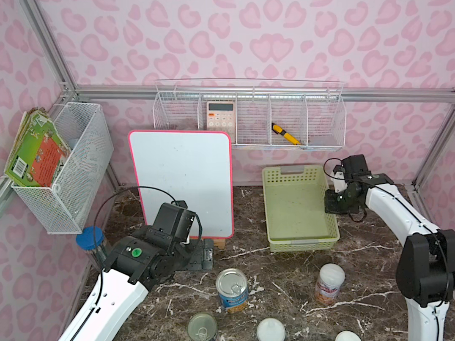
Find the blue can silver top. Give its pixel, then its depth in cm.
(233, 297), 82.6 cm
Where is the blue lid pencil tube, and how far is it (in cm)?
(87, 240), 83.2 cm
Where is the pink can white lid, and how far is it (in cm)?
(332, 275), 84.9 cm
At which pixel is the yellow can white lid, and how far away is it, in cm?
(271, 332), 73.8 cm
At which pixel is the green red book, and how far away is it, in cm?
(39, 151), 74.8 cm
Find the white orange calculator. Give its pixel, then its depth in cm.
(220, 114), 96.5 cm
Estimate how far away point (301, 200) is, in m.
1.102
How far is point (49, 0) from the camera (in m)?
0.791
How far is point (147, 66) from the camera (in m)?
0.929
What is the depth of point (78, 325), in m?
0.425
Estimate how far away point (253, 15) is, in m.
0.830
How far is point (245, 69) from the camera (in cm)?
93.7
